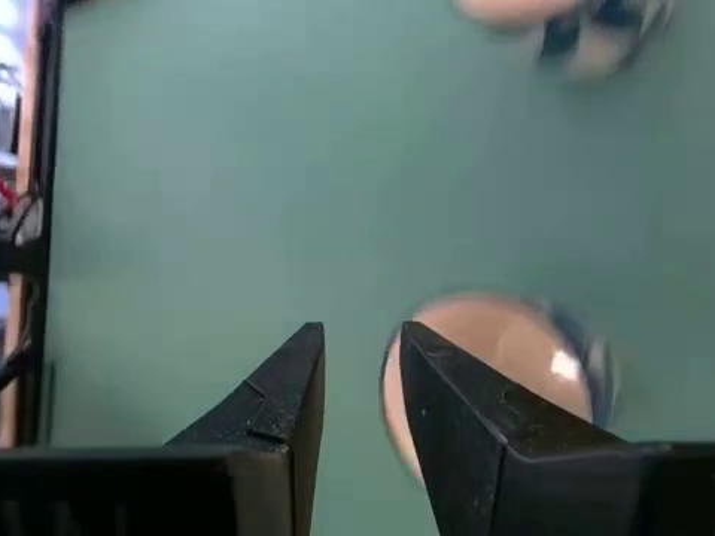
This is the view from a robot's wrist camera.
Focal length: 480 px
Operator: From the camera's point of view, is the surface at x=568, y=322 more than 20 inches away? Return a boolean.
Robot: false
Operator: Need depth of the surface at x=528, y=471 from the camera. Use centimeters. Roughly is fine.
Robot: It's roughly 6 centimeters from the lens.
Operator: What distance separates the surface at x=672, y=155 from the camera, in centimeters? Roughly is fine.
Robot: The depth is 22 centimeters.
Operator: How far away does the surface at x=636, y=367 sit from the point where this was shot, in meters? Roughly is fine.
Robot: That's 0.24 meters.
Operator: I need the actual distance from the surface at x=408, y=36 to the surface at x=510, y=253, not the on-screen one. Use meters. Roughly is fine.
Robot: Roughly 0.14 meters in a straight line.
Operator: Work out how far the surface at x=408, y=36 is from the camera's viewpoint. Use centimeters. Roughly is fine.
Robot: Close to 29 centimeters.
